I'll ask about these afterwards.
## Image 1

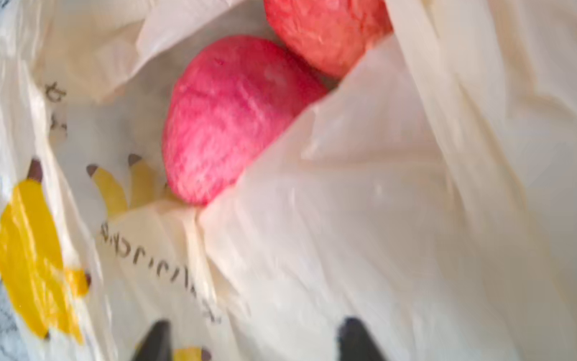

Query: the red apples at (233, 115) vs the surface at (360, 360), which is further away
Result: the red apples at (233, 115)
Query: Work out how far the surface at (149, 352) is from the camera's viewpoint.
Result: 89 millimeters
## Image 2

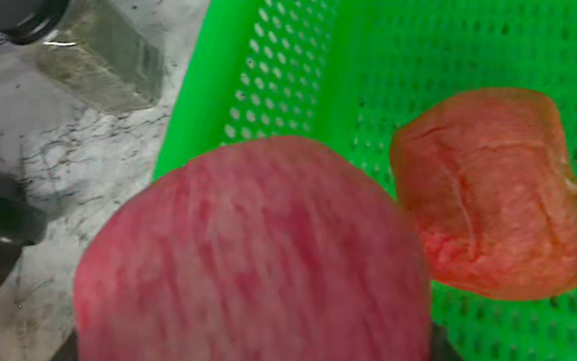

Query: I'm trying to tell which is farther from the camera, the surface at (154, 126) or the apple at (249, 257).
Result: the surface at (154, 126)
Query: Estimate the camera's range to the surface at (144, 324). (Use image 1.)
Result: 184 millimeters
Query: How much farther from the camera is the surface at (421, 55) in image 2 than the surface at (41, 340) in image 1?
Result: 81 millimeters
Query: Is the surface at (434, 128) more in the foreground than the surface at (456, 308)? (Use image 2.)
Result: yes
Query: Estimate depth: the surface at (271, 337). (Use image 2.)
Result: 75 millimeters
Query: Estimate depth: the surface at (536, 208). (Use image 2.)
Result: 160 millimeters
